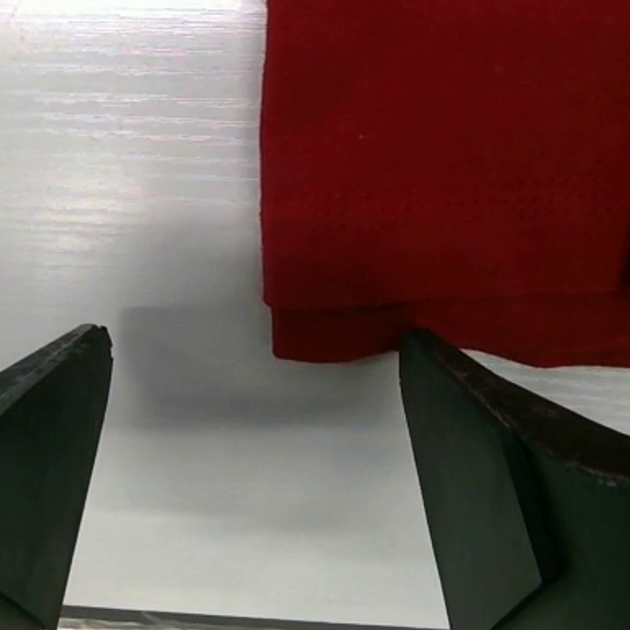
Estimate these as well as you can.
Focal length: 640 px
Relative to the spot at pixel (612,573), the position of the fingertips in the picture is higher.
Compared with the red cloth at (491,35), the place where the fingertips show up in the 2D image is lower.
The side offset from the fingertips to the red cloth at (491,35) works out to 0.048 m to the right.
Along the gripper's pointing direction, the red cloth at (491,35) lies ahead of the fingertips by 0.035 m.
